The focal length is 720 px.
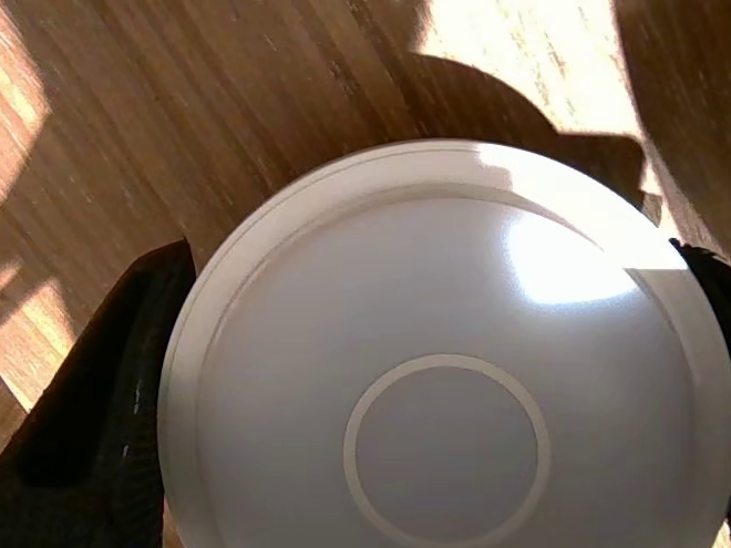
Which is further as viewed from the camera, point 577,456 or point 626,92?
point 626,92

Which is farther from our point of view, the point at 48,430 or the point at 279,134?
the point at 279,134

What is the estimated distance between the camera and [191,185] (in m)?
0.142

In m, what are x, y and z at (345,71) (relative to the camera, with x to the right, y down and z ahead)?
(-0.004, -0.036, 0.129)

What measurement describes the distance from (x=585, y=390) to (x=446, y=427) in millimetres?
16

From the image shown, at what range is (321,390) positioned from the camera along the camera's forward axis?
0.082 m

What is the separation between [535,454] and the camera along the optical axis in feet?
0.269

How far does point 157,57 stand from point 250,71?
0.017 meters

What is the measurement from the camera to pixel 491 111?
131mm

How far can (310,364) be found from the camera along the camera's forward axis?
0.270ft

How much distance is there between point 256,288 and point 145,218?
0.239 ft

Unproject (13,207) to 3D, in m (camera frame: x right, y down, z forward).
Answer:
(-0.074, -0.014, 0.147)

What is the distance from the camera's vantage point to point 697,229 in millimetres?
139

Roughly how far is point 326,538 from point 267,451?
0.042 ft

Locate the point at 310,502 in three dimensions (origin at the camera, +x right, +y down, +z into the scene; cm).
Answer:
(-0.7, 2.7, 8.4)

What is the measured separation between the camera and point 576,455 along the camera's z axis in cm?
8.2

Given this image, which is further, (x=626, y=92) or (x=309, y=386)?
(x=626, y=92)

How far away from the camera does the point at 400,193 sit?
0.082m

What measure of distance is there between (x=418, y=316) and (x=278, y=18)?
0.227ft

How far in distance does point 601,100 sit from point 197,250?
84 millimetres

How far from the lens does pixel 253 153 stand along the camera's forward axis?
13.8cm
